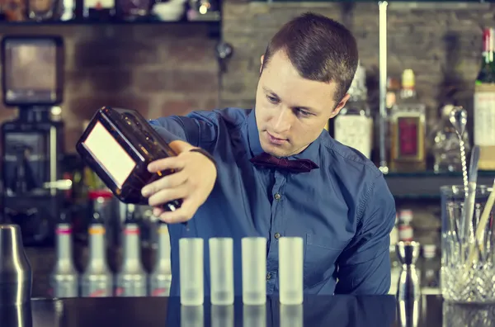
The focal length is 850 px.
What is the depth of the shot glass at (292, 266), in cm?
139.0
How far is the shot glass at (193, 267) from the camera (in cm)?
138.3
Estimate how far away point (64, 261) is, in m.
2.79
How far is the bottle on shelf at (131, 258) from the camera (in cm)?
276.6
